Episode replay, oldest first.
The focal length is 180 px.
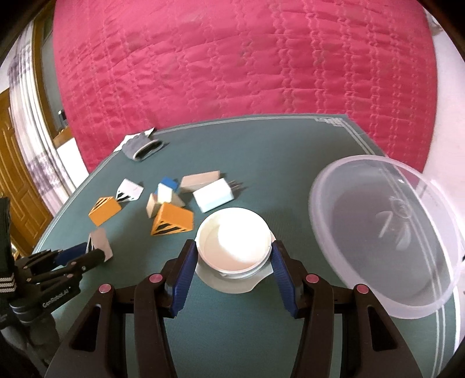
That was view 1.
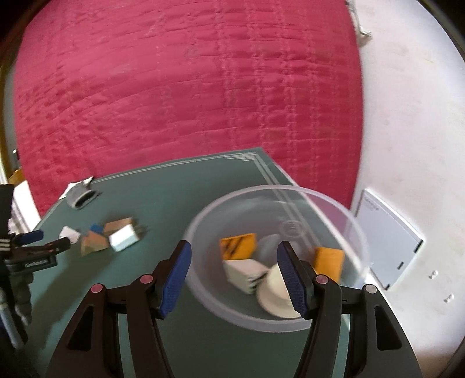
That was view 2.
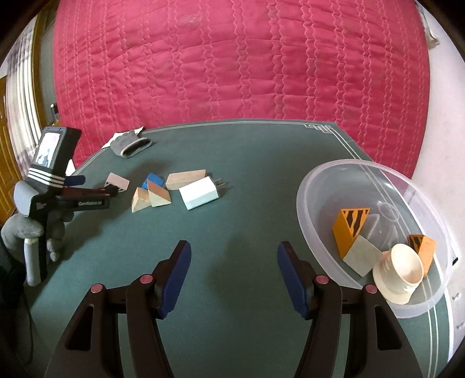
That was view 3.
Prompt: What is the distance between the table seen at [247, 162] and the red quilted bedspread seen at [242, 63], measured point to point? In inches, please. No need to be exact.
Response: 14

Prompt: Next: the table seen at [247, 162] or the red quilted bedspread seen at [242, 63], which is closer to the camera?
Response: table

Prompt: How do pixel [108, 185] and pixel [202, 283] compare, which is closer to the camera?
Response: pixel [202, 283]

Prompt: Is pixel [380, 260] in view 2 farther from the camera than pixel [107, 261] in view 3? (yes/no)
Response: yes

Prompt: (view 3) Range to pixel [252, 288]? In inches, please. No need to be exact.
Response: 5

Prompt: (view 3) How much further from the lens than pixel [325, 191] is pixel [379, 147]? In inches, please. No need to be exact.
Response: 10

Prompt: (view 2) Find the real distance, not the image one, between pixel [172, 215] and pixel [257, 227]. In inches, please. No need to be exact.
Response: 6

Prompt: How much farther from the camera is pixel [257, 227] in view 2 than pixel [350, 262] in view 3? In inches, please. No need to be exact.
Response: 5

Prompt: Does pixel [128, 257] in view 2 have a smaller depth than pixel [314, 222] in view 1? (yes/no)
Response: no

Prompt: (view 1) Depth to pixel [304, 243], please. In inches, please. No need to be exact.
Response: 7

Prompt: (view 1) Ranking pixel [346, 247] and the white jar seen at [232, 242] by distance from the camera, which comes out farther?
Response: pixel [346, 247]

